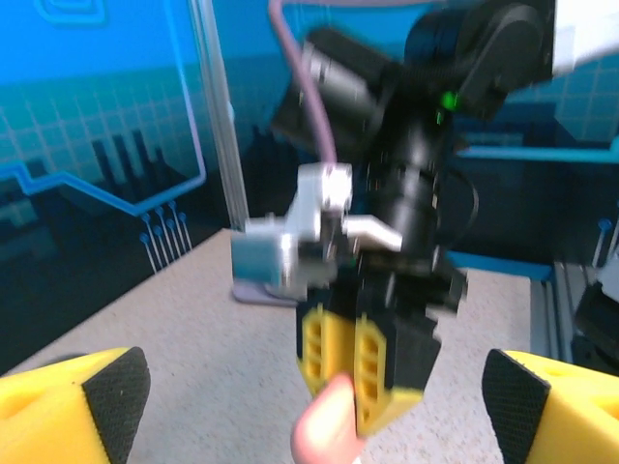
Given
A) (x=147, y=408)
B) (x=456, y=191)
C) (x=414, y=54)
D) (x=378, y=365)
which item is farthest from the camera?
(x=456, y=191)

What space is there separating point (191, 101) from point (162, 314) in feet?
1.554

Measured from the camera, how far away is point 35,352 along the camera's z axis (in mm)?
613

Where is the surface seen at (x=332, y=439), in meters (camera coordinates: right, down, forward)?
(0.011, 0.101, 0.182)

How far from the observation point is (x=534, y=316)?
0.592 meters

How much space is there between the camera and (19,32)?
0.548 m

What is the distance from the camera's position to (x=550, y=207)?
669mm

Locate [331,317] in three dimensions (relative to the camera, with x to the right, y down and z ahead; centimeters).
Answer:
(1.3, 5.1, 22.5)

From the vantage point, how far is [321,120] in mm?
194

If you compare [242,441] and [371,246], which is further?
[242,441]

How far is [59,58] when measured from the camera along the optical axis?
0.597 m

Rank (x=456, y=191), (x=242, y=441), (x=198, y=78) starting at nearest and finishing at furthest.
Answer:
(x=242, y=441)
(x=456, y=191)
(x=198, y=78)

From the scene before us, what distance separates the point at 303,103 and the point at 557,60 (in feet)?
0.510

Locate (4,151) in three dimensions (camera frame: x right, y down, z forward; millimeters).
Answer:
(-448, -118, 547)

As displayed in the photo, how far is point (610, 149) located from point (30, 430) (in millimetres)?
768

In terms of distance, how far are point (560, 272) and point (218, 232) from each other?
756mm

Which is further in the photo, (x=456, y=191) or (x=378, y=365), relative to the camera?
(x=456, y=191)

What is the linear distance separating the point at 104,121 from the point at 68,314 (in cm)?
35.0

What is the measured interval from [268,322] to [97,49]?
0.556 meters

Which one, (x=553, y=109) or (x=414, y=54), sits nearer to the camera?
(x=414, y=54)

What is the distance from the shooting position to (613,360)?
1.293ft

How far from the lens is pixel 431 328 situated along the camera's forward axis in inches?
8.75

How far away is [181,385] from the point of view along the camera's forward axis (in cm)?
52.2
